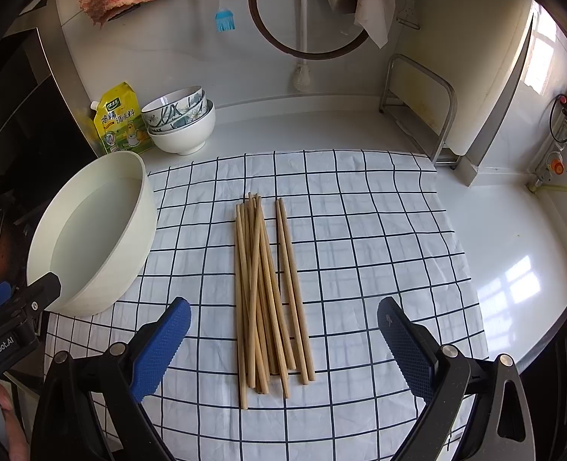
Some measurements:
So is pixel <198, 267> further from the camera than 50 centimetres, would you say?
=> No
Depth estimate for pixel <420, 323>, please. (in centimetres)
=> 22 centimetres
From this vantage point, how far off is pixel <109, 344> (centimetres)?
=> 22 centimetres
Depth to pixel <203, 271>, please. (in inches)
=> 11 inches
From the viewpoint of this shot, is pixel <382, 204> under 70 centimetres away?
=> Yes
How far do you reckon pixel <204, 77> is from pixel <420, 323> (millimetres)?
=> 553 millimetres
